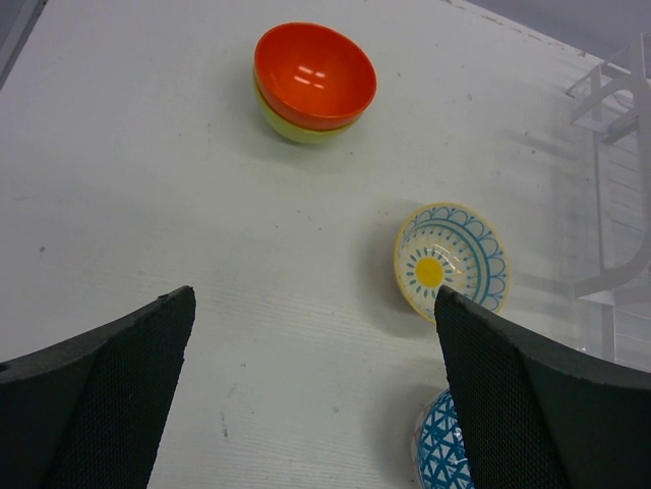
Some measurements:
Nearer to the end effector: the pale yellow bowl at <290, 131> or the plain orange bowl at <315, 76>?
the pale yellow bowl
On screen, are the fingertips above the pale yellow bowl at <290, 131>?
no
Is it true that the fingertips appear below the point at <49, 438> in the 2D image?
no
